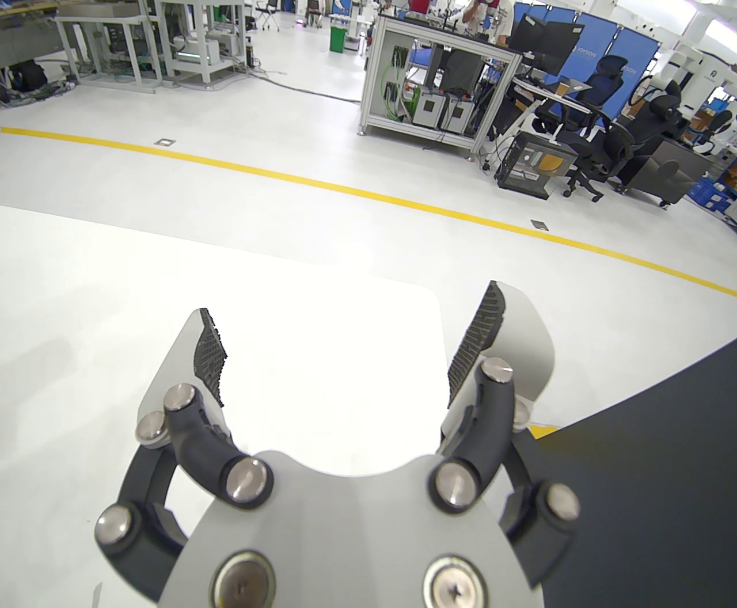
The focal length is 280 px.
Work out whether the surface at 547,35 or the surface at 649,187 is the more distant one. Answer: The surface at 649,187
Camera distance of the surface at 121,10? Answer: Around 2.48 metres
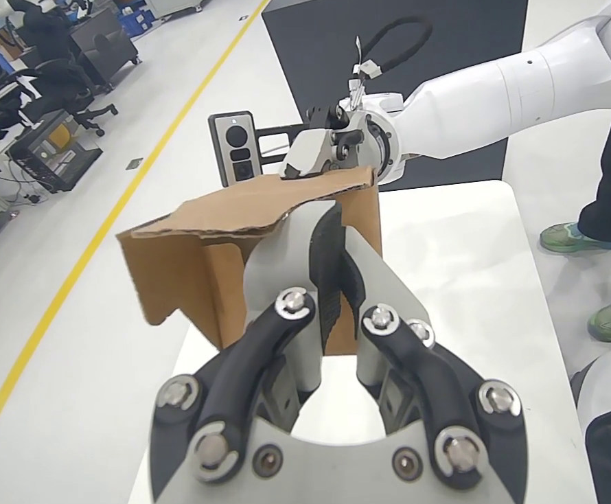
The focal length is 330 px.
Work out whether the surface at 586,122 or the surface at 72,195 is the more distant one. Answer: The surface at 72,195
Camera distance of the surface at 3,194? Answer: Around 2.69 metres
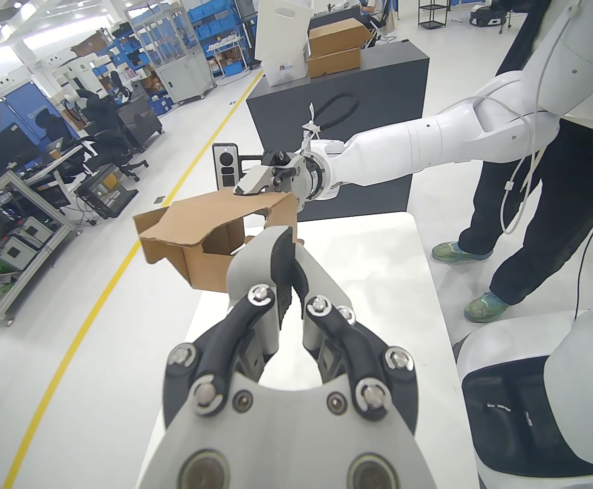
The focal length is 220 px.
Work out whether the surface at 450,213 or the surface at 194,162 is the more distant one. Answer: The surface at 194,162
Camera distance of the surface at 59,295? Answer: Around 1.87 metres
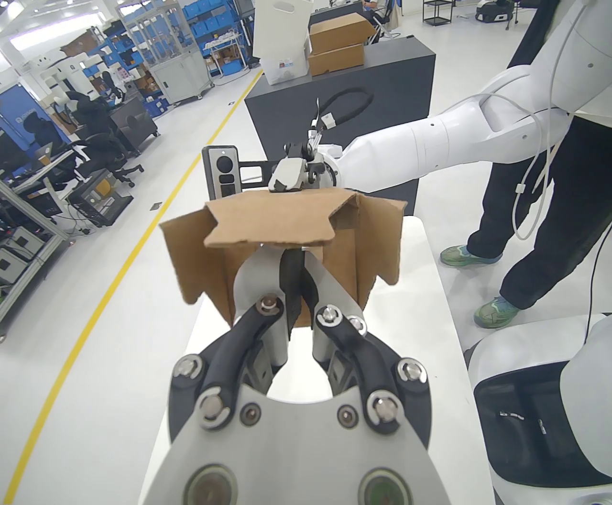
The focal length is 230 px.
Work out whether the surface at 274,69 or the surface at 160,59 is the more distant one. Answer: The surface at 160,59
Camera distance of the surface at 144,357? Answer: Around 1.33 metres
